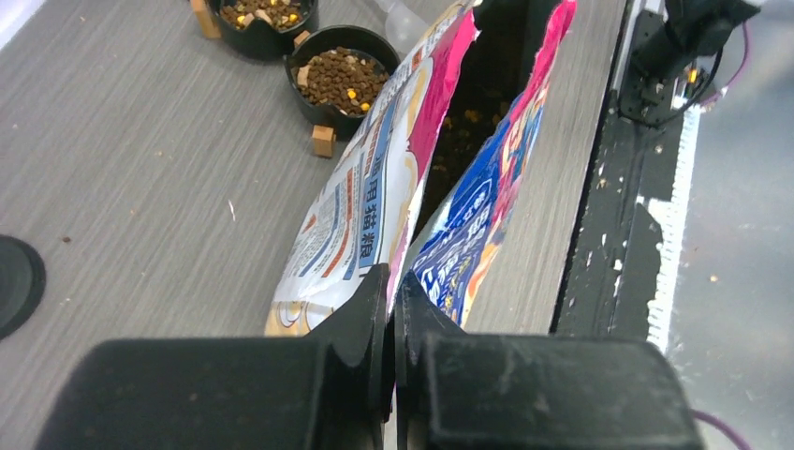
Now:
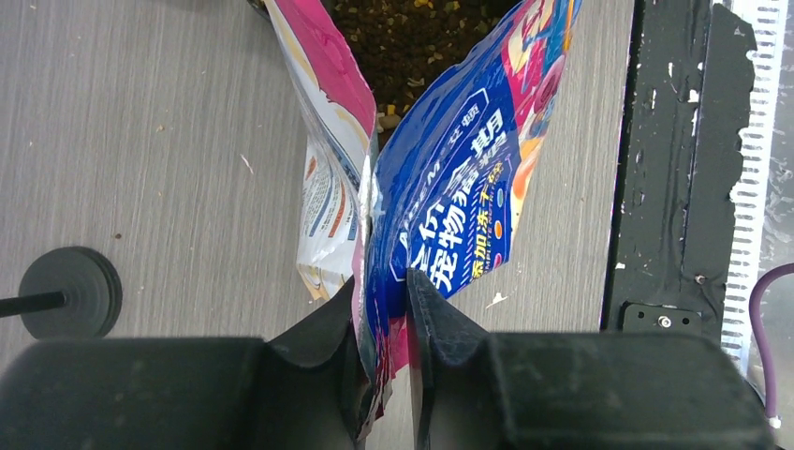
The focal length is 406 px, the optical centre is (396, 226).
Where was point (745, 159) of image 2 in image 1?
[651, 326]
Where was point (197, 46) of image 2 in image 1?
[223, 98]
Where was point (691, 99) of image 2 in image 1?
[616, 267]
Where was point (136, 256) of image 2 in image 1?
[77, 265]
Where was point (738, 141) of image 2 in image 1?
[646, 309]
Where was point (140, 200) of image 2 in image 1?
[108, 211]
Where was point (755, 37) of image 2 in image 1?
[662, 235]
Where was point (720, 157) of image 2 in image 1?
[633, 319]
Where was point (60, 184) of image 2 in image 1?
[26, 171]
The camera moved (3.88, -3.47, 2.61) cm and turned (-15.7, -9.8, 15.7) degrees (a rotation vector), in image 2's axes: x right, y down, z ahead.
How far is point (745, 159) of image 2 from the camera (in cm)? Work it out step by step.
Match in image 1: (651, 326)
Lens distortion: small
Corrected for the turn = (651, 326) rotated by (15.7, 9.8, -15.7) degrees = (763, 128)
Disparity in y = 128 − 159 = -31 px
Pixels from centre = 128 − 226 = -98 px
Depth = (focal length × move down − pixels from centre × move ahead) ÷ disparity = (406 × (-3.47) − (-98) × 2.61) ÷ (-31) = (-1408.82 − (-255.78)) ÷ (-31) = -1153.04 ÷ (-31) = 37.2 cm
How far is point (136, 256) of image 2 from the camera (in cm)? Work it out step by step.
Match in image 1: (77, 265)
Lens distortion: small
Corrected for the turn = (77, 265) rotated by (15.7, 9.8, -15.7) degrees = (185, 223)
Disparity in x = 185 − 136 = 49 px
Pixels from centre = 185 − 396 = -211 px
Depth = (focal length × move right − pixels from centre × move ahead) ÷ disparity = (406 × 3.88 − (-211) × 2.61) ÷ 49 = (1575.28 − (-550.71)) ÷ 49 = 2125.99 ÷ 49 = 43.4 cm
